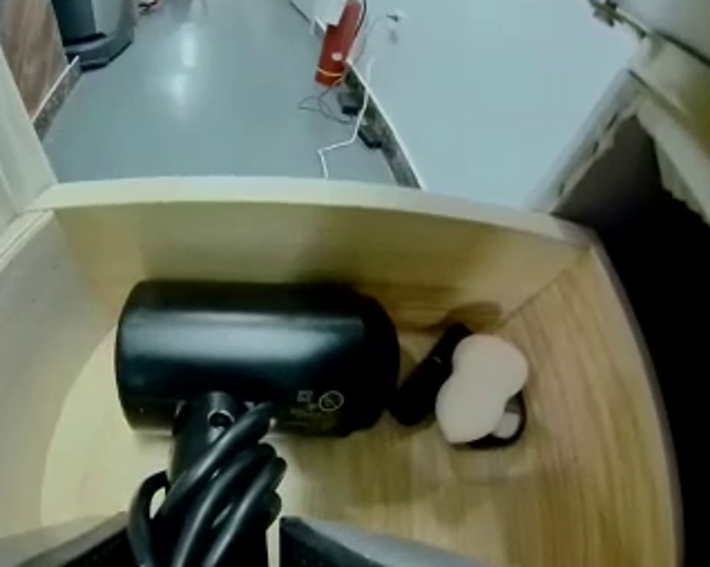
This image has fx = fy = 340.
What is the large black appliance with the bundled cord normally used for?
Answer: It is normally used to dry hair by blowing warm air.
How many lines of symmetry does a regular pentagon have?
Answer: A regular pentagon has five lines of symmetry.
Report the depth value at the point at (108, 219). Reply in plain English.
Answer: The estimated depth of the point at (108, 219) from the camera is 11.2 cm.
Identify the one closer to the camera: the point at (197, 199) or the point at (264, 481). Reply in plain English.
Answer: Measured from the camera, the closer of the point at (197, 199) and the point at (264, 481) is the point at (264, 481).
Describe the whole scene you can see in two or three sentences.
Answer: A light wooden drawer is pulled out, and inside it lie a black hair dryer with a bundled cord, a pale rounded object and a small black item. Beyond the drawer is a smooth grey floor, with a red object and some cables near a pale wall.
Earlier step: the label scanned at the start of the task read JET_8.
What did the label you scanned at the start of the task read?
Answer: It read JET_8.
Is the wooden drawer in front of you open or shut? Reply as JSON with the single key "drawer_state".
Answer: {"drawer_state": "open"}
